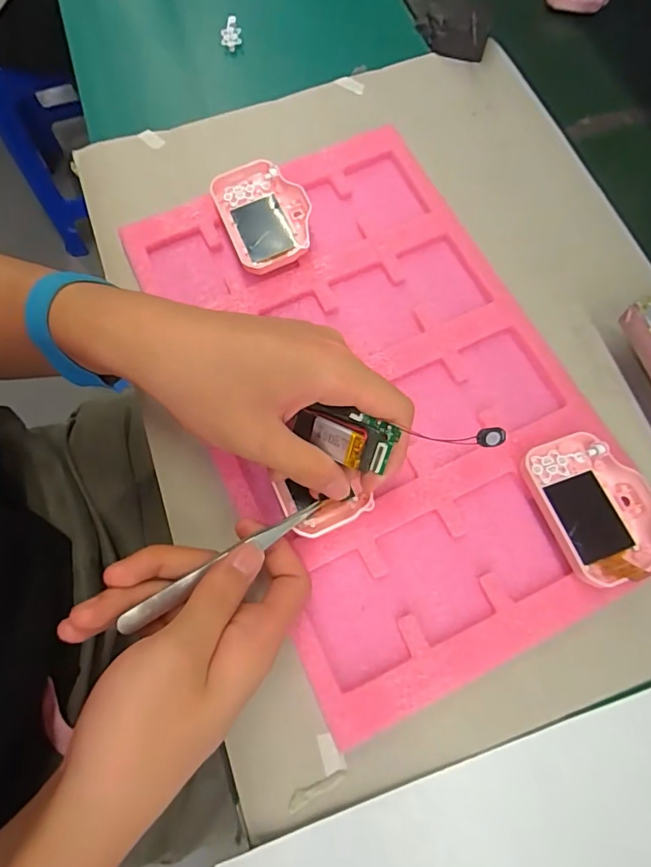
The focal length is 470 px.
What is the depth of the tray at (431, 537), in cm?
31.1
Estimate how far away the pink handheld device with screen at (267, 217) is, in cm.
34.2
